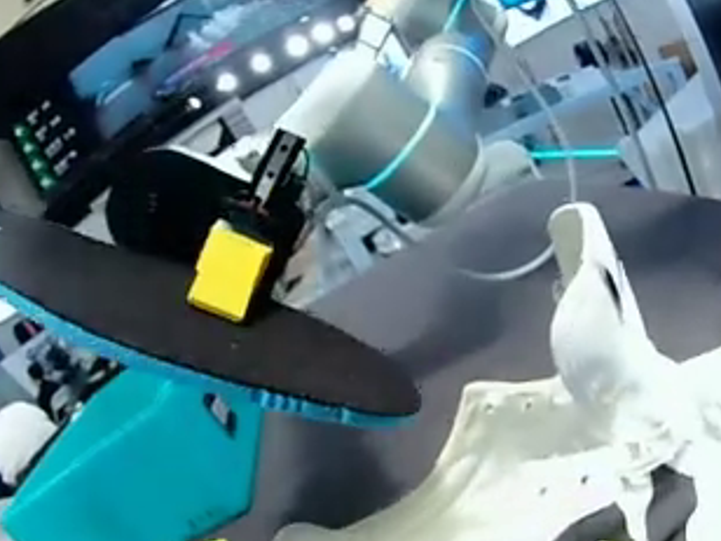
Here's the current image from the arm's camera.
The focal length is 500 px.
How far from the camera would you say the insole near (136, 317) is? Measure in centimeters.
14.0 centimeters.
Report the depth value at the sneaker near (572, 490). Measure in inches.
5.7 inches.
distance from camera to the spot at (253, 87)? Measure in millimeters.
5858 millimeters.
